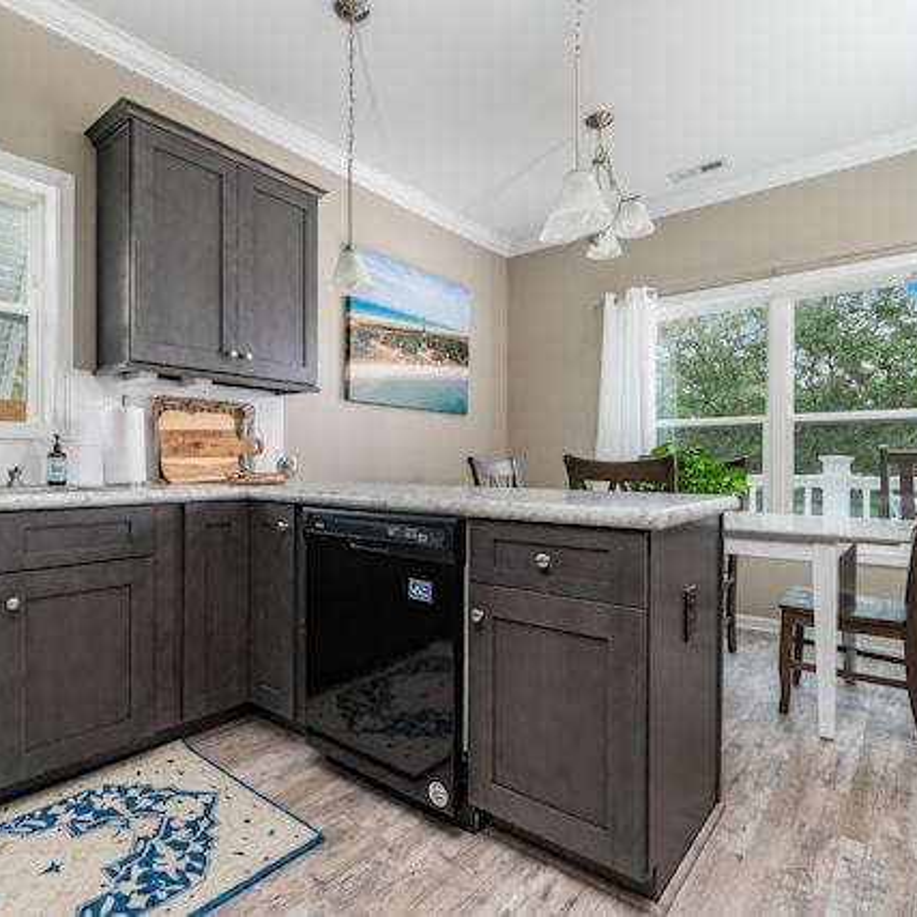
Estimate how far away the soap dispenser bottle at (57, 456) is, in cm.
225.4
